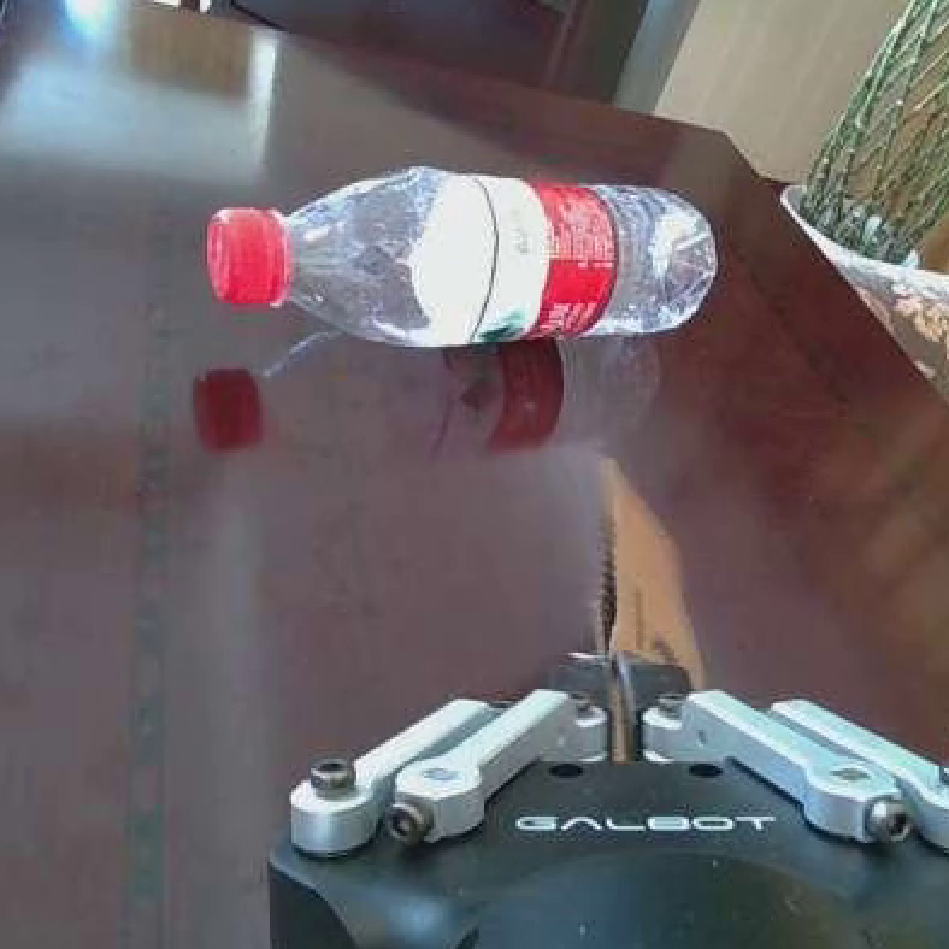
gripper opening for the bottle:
6cm
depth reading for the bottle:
33cm
